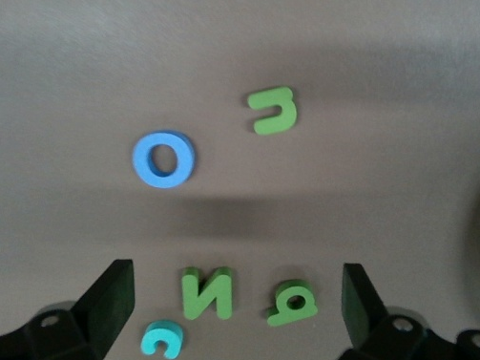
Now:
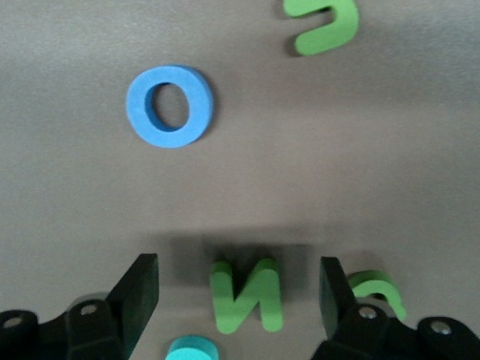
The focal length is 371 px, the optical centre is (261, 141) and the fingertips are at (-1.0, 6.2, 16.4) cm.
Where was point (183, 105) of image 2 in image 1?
[174, 159]
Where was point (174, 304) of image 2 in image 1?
[153, 297]
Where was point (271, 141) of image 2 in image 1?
[232, 187]
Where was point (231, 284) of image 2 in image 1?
[197, 284]
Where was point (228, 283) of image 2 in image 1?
[195, 283]
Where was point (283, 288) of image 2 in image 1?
[234, 289]
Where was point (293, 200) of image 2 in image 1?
[245, 228]
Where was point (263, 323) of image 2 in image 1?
[218, 313]
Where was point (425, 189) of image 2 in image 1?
[336, 227]
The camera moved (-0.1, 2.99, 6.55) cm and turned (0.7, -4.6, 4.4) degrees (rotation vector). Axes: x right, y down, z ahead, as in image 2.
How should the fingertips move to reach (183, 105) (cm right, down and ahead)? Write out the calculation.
In image 1: (174, 159)
Lens distortion: small
Without the rotation = (174, 159) rotated by (-0.7, 4.6, -4.4) degrees = (207, 169)
Shift in y = 169 − 105 = 64 px
Pixels from centre = 169 − 141 = 28 px
Depth = (focal length × move down − pixels from centre × move ahead) ÷ shift = (371 × 2.99 − 28 × 6.55) ÷ 64 = (1109.29 − 183.4) ÷ 64 = 925.89 ÷ 64 = 14.5 cm
Right of the camera = (x − centre x) × depth ÷ focal length = (183 − 261) × 14.5 ÷ 371 = -3.0 cm
Down from the camera = (y − centre y) × depth ÷ focal length = (105 − 141) × 14.5 ÷ 371 = -1.4 cm
From the fingertips = (right, down, depth) − fingertips = (-3.0, -1.4, 14.5) − (-1.0, 6.2, 16.4) = (-2.0, -7.6, -1.9) cm
If I closed now, would that point be between the fingertips? no
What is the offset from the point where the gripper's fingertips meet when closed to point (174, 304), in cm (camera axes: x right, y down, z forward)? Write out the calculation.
In image 1: (153, 297)
Lens distortion: small
Without the rotation = (153, 297) rotated by (-0.7, 4.6, -4.4) degrees = (196, 306)
Shift in x = 196 − 174 = 22 px
Pixels from centre = 196 − 261 = -65 px
Depth = (focal length × move right − pixels from centre × move ahead) ÷ shift = (371 × (-0.1) − (-65) × 6.55) ÷ 22 = (-37.1 − (-425.75)) ÷ 22 = 388.65 ÷ 22 = 17.7 cm
Right of the camera = (x − centre x) × depth ÷ focal length = (174 − 261) × 17.7 ÷ 371 = -4.2 cm
Down from the camera = (y − centre y) × depth ÷ focal length = (304 − 141) × 17.7 ÷ 371 = 7.8 cm
From the fingertips = (right, down, depth) − fingertips = (-4.2, 7.8, 17.7) − (-1.0, 6.2, 16.4) = (-3.2, 1.6, 1.3) cm
If I closed now, would that point be between the fingertips? maybe
